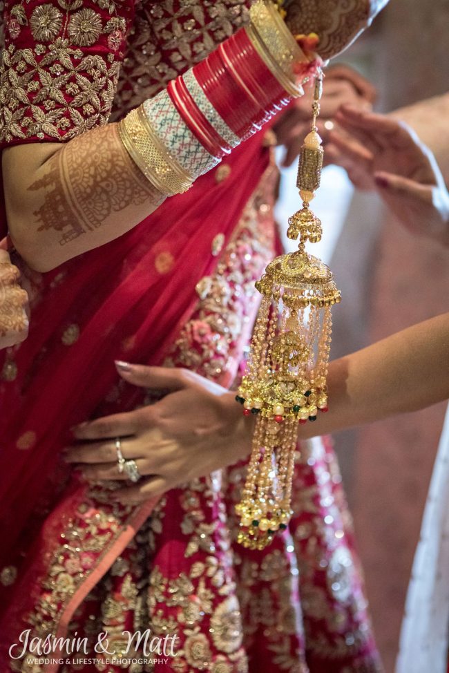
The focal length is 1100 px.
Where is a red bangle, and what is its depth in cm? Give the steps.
Pixel: (225, 94)
Edge pixels: (204, 60), (247, 129)
Size in pixels = √((247 − 204)² + (129 − 60)²) = 81 px
Real size ≈ 6.1 cm
Distance from the camera = focal length × real size / size in pixels = 1100 × 6.1 / 81 = 82.8 cm
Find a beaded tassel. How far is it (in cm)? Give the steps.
Pixel: (287, 360)
Edge pixels: (260, 546), (318, 77)
Size in pixels = √((318 − 260)² + (546 − 77)²) = 473 px
Real size ≈ 38.6 cm
Distance from the camera = focal length × real size / size in pixels = 1100 × 38.6 / 473 = 89.8 cm
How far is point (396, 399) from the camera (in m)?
0.920
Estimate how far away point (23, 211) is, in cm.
84.0
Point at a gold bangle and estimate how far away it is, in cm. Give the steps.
Pixel: (152, 154)
Edge pixels: (125, 117), (180, 193)
Size in pixels = √((180 − 125)² + (193 − 117)²) = 94 px
Real size ≈ 7.0 cm
Distance from the camera = focal length × real size / size in pixels = 1100 × 7.0 / 94 = 81.9 cm
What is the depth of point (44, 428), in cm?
97.6
